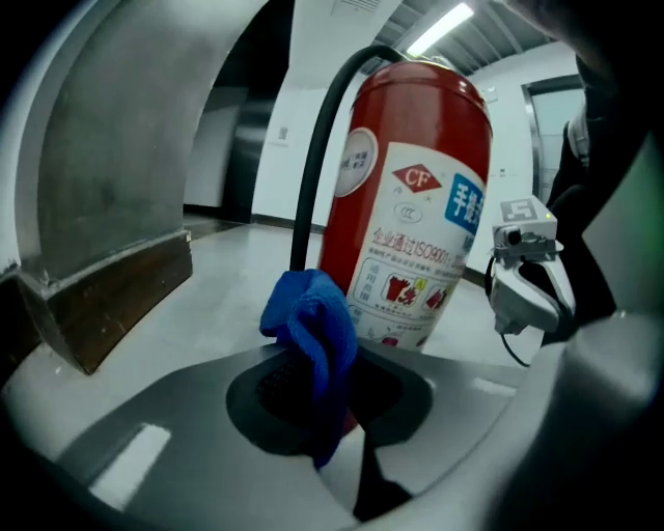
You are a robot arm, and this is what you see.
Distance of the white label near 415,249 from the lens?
7.8 centimetres
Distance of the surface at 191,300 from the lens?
32.6 centimetres
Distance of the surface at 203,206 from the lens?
221.8 centimetres
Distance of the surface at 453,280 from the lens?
8.5 centimetres
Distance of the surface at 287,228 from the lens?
234.1 centimetres
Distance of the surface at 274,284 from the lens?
52.8 centimetres
